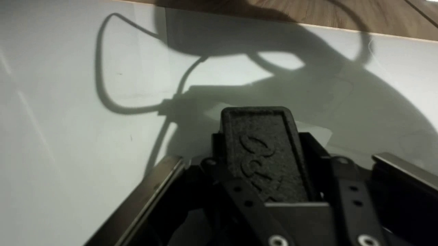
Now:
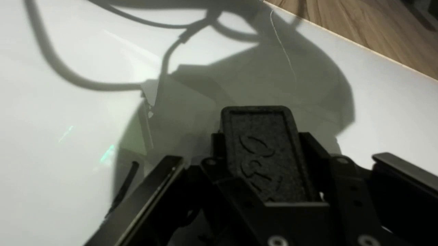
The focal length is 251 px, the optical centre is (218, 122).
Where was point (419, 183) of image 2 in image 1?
on the gripper
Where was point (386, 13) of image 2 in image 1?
out of view
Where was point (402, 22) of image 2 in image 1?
out of view
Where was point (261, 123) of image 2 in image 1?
moved
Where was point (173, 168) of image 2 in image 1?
on the gripper
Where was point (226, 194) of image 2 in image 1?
on the gripper
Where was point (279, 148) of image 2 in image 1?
moved
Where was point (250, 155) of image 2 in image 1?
moved
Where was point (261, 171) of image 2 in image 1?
moved
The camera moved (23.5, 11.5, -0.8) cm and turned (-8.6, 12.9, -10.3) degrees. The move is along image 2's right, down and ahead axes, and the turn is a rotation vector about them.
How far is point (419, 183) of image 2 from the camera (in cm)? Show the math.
Same point in image 1: it moves with the camera, so can't triangulate
Estimated depth ≈ 10.4 cm
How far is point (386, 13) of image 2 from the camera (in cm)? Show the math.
Same point in image 1: out of view, so can't triangulate
Estimated depth ≈ 78.9 cm
